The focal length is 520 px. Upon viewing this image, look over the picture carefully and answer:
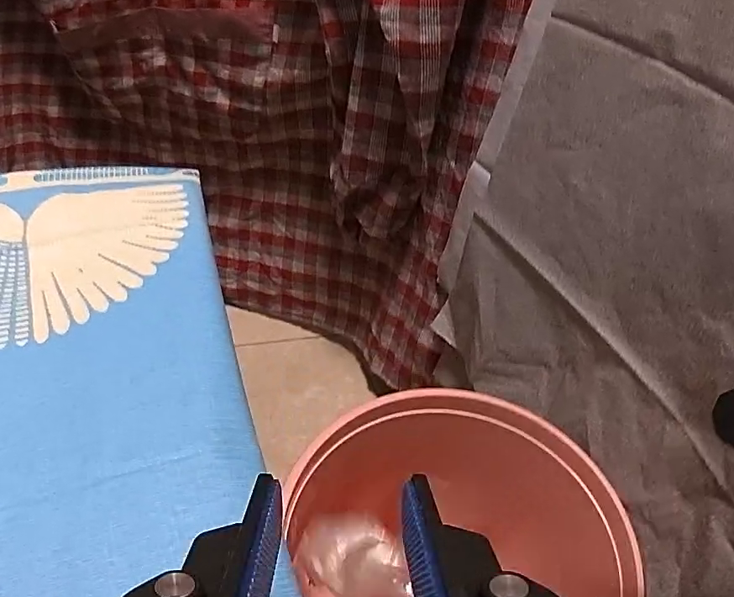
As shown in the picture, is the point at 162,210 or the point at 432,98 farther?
the point at 432,98

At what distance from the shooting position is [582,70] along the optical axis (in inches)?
13.26

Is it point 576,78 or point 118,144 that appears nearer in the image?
point 576,78

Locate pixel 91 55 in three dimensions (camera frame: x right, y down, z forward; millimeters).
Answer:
(-342, -321, 541)

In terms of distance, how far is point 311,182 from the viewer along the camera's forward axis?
63.6cm

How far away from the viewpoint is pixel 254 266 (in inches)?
28.30

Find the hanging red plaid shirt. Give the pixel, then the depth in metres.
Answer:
[259, 65], 0.523 metres

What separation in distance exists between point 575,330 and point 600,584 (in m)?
0.190

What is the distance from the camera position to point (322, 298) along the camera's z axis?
2.365ft

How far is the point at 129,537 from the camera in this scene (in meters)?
0.188

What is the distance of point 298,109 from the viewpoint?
0.559m

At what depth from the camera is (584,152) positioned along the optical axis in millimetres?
347

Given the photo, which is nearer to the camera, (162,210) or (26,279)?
(26,279)

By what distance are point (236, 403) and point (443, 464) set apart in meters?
0.202

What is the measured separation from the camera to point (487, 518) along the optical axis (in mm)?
404

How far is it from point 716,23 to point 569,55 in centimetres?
13.0

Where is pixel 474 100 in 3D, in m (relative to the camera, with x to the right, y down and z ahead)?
(0.101, -0.187, 0.456)

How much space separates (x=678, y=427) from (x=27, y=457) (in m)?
0.380
